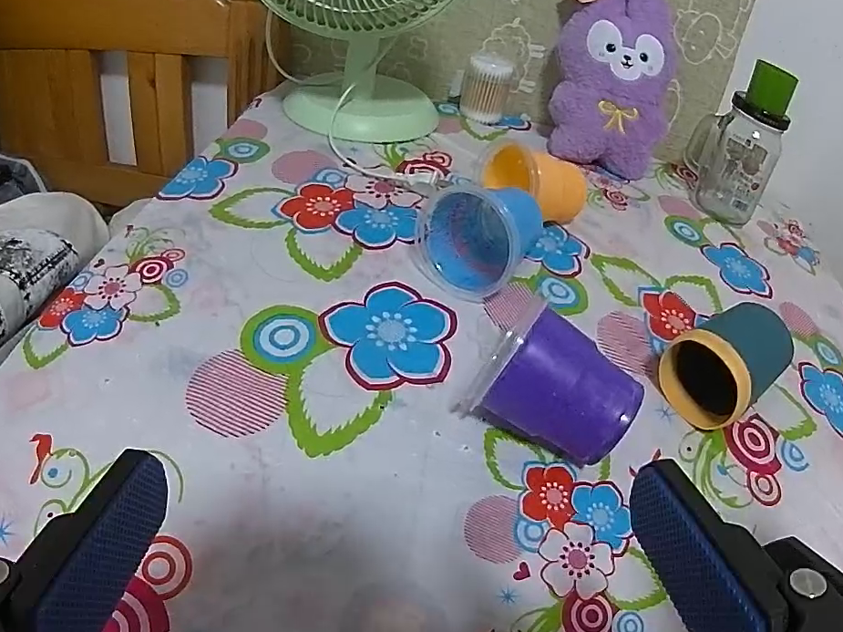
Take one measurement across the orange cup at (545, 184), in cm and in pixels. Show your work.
Actual size ≈ 9.1 cm
Edge pixels: (491, 154), (583, 206)
Size in pixels = √((583 - 491)² + (206 - 154)²) = 106 px
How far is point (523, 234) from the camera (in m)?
0.38
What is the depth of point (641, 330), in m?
0.39
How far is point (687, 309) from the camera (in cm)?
41.9
